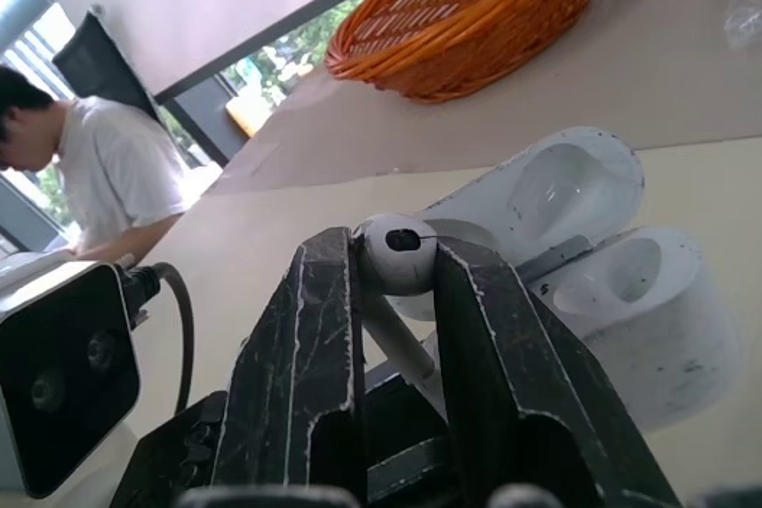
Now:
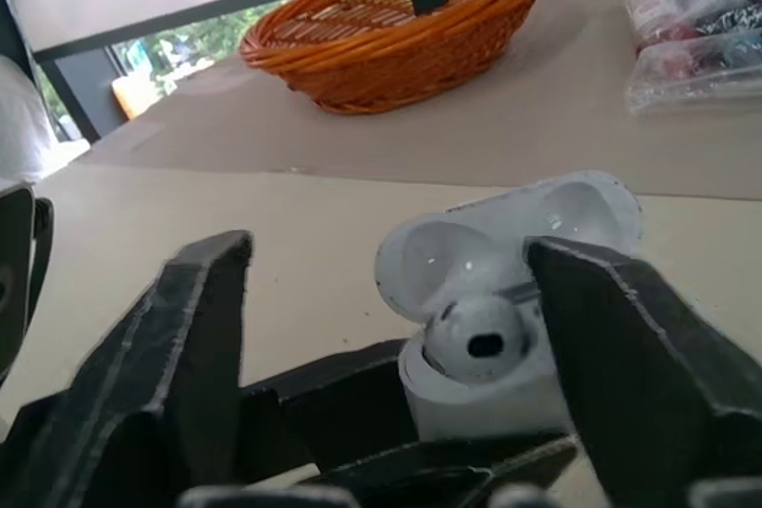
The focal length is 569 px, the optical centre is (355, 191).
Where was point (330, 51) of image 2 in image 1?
[406, 49]
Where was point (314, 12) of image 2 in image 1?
[390, 4]
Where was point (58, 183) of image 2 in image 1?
[194, 217]
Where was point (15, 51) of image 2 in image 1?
[139, 99]
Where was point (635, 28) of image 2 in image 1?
out of view
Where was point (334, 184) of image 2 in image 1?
[435, 179]
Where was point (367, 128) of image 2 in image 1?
[460, 113]
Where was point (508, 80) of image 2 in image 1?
[597, 32]
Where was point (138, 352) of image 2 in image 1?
on the gripper
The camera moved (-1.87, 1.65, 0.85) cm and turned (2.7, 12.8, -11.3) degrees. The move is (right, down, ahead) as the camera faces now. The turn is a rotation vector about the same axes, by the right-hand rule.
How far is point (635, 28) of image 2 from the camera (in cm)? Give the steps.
Match in image 1: out of view, so can't triangulate
Depth ≈ 36.5 cm
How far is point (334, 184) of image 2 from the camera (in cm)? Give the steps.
Match in image 1: (435, 179)
Lens distortion: small
With the camera's turn undone = (435, 179) rotated by (-2.7, -12.8, 11.3) degrees = (306, 209)
Shift in x = 306 − 334 = -28 px
Pixels from centre = 306 − 355 = -49 px
Depth = (focal length × move right − pixels from centre × move ahead) / shift = (569 × (-1.87) − (-49) × 0.85) / (-28) = (-1064.03 − (-41.65)) / (-28) = -1022.38 / (-28) = 36.5 cm
